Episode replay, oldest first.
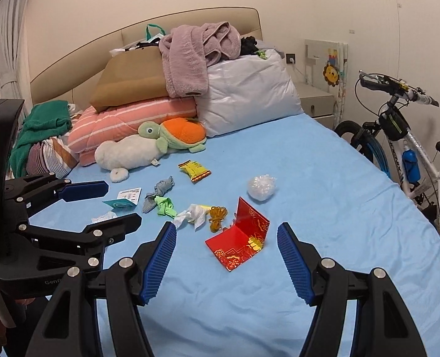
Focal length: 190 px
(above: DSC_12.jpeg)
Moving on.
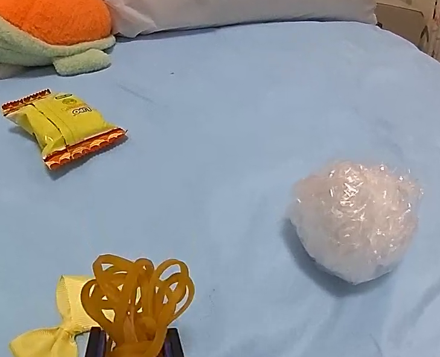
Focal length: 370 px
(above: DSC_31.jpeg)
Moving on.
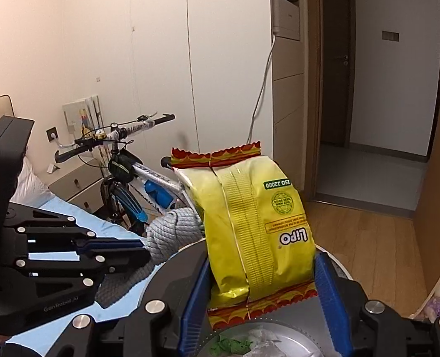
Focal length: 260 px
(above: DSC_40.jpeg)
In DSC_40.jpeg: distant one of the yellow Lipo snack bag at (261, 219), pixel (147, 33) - Pixel (147, 33).
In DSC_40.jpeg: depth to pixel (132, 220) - 127.3 centimetres.
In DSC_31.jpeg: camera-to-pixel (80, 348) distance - 15.3 centimetres.
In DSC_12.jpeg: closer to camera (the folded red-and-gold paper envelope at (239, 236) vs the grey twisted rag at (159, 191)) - The folded red-and-gold paper envelope.
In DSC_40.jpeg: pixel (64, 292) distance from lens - 12.3 centimetres.
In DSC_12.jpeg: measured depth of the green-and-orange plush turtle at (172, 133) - 66.0 centimetres.
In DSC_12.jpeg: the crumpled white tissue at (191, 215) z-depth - 43.4 centimetres.
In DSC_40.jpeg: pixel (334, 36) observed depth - 212.2 centimetres.
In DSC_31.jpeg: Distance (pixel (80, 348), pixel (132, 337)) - 6.6 centimetres.
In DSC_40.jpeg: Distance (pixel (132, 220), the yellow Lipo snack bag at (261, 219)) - 127.3 centimetres.
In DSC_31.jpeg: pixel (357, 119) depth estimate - 33.4 centimetres.
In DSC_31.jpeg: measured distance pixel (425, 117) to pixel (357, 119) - 10.7 centimetres.
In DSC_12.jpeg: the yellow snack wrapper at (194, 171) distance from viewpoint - 57.4 centimetres.
